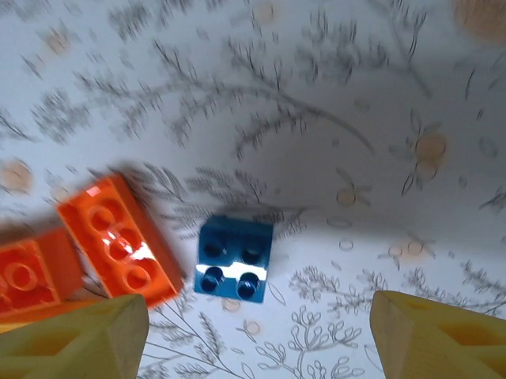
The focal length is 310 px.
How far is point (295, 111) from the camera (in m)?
0.14
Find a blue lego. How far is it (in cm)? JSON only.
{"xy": [234, 246], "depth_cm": 13.2}
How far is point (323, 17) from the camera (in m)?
0.13
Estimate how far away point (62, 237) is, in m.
0.15
